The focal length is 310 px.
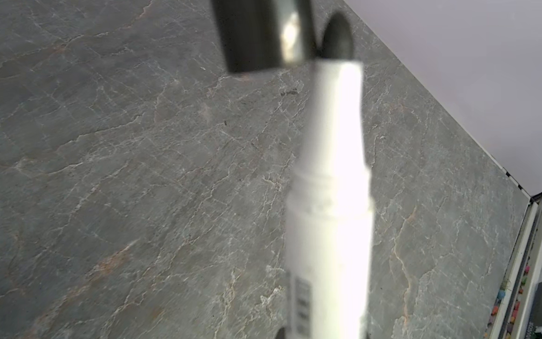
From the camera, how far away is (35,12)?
34.4cm

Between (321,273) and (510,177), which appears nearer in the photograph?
(321,273)

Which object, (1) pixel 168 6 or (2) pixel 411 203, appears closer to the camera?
(2) pixel 411 203

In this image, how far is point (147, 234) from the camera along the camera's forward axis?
0.273 m

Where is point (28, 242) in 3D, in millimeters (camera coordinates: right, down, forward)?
(-168, 48, 248)

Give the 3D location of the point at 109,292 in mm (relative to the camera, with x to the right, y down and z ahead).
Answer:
(-114, 83, 247)

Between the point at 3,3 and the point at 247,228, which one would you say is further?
the point at 3,3

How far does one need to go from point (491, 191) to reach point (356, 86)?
1.731ft

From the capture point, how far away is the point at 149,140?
314 mm

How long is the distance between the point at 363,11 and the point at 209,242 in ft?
1.797

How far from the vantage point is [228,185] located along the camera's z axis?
12.43 inches

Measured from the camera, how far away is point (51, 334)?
0.744ft

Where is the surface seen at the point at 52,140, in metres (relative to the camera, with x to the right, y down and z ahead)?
(-0.178, -0.022, 0.288)

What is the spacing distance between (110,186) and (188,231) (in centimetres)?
7.2

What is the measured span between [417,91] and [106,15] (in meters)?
0.454

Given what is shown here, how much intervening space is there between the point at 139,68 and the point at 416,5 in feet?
1.586

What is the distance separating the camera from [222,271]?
27.6 centimetres

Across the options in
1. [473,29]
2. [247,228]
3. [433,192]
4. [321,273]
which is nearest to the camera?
[321,273]

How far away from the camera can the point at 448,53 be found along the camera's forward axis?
0.537 m

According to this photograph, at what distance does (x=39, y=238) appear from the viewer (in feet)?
0.825

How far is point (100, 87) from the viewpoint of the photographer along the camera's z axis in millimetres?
326

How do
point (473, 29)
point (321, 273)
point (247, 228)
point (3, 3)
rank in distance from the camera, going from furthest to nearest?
point (473, 29) > point (3, 3) > point (247, 228) > point (321, 273)
